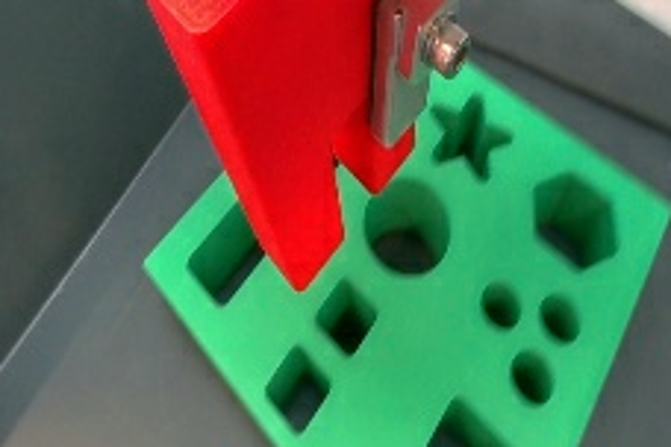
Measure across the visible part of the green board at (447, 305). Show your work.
Actual span ≈ 24.3 cm
Edge pixels: (270, 440), (621, 174)
Apparent span = √((621 − 270)² + (440 − 174)²) = 440 px
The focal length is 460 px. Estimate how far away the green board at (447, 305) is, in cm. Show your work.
Depth = focal length × actual span ÷ apparent span = 460 × 24.3 ÷ 440 = 25.4 cm
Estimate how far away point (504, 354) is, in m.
0.243
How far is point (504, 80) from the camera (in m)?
0.393
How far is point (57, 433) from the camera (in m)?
0.279
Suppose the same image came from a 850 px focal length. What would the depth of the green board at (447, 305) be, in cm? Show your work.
Depth = focal length × actual span ÷ apparent span = 850 × 24.3 ÷ 440 = 46.9 cm
